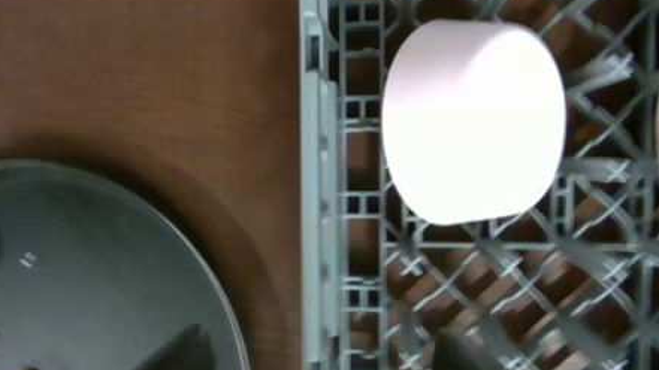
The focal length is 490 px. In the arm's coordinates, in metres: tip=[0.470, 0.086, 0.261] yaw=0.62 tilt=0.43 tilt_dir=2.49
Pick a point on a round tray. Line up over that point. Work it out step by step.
Round tray: pixel (82, 273)
Going straight down, the gripper lands at: (373, 217)
Error right in the picture ~ -0.237 m
Error up in the picture ~ -0.053 m
Picture right, in the arm's axes = (cos(yaw), sin(yaw)) = (cos(0.62), sin(0.62)) = (0.814, 0.581)
Picture up, in the arm's axes = (-sin(yaw), cos(yaw)) = (-0.581, 0.814)
Move = error right * picture right + error up * picture up = -0.237 * (0.814, 0.581) + (-0.053) * (-0.581, 0.814) = (-0.162, -0.181) m
Target = tip + move = (0.470, 0.086) + (-0.162, -0.181) = (0.308, -0.095) m
Length of the move = sqrt((-0.162)**2 + (-0.181)**2) = 0.243 m
Lined up to begin with (within 0.02 m)? 0.243 >= 0.02, so no
